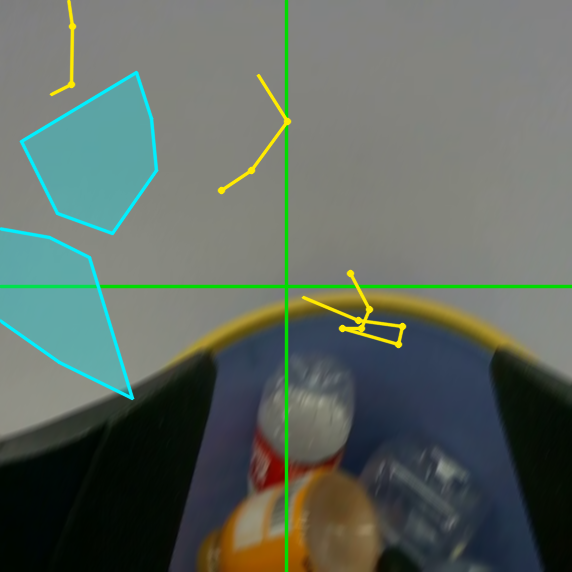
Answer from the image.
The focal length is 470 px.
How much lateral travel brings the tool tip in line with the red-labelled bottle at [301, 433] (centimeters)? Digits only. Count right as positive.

-3.2

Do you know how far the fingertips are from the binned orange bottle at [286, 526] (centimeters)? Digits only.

11.3

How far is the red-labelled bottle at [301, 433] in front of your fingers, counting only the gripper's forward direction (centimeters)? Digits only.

3.3

